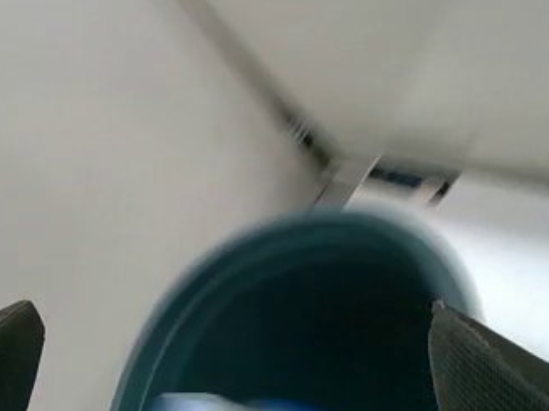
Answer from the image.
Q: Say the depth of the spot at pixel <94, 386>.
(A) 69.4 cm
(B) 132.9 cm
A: (A)
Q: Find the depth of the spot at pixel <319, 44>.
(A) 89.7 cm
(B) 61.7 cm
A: (B)
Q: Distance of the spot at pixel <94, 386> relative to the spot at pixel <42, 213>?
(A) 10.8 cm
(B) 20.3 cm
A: (B)
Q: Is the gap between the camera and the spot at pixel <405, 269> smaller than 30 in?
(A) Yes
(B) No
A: (A)
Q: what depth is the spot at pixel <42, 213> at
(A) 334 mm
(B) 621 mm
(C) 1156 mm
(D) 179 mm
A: (B)
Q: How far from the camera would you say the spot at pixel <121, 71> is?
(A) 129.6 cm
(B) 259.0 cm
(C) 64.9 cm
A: (C)
